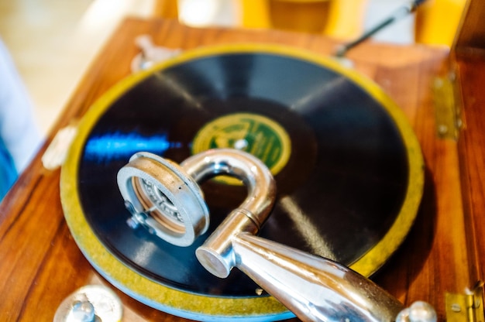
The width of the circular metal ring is 6 cm.
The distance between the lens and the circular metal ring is 48 cm.
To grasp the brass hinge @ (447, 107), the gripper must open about 2 cm.
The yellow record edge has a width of 24 cm.
